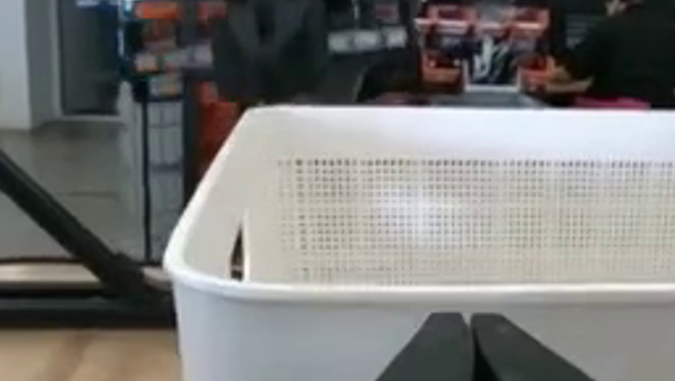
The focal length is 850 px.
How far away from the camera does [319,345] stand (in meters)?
0.138

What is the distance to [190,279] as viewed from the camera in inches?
5.55

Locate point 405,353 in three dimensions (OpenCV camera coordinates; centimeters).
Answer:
(0.7, 1.7, 9.0)

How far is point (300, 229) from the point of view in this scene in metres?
0.414

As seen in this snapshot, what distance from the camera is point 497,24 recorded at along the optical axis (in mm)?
2125

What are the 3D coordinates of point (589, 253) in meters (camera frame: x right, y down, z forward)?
(0.127, 0.032, 0.421)

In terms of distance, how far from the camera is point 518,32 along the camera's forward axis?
7.009 ft

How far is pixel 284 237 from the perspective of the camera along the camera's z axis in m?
0.408

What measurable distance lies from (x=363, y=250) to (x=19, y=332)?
387mm

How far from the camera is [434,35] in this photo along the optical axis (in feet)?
7.003

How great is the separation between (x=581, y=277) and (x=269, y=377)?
1.028ft

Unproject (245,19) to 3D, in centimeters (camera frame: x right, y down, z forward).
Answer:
(-5.3, -10.1, 50.4)

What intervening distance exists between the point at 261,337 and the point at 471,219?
0.290 meters

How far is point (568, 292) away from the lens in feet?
0.443

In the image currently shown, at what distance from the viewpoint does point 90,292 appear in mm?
728

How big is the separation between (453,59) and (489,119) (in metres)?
1.763

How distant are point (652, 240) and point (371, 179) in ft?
0.478
